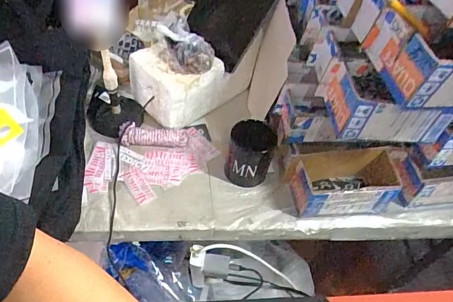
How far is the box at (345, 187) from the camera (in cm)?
68.1
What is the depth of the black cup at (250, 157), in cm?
69.6
